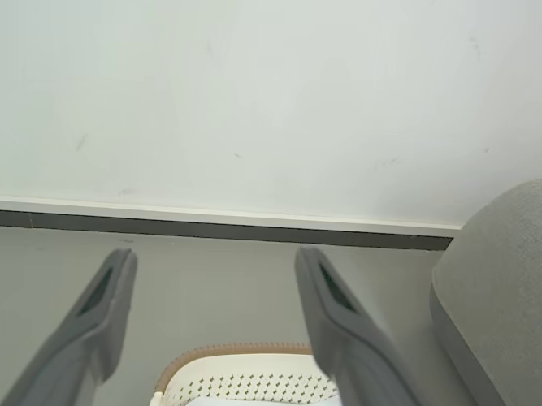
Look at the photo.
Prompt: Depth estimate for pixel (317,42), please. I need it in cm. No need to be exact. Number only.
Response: 65

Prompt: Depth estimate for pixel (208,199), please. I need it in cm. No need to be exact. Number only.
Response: 78

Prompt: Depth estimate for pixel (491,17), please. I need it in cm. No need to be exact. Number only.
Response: 69

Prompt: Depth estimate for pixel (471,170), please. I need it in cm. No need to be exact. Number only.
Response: 87

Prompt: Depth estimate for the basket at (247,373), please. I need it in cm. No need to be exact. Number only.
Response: 48

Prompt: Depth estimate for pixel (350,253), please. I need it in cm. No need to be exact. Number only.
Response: 90

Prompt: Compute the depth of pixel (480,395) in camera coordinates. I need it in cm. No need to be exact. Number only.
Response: 60

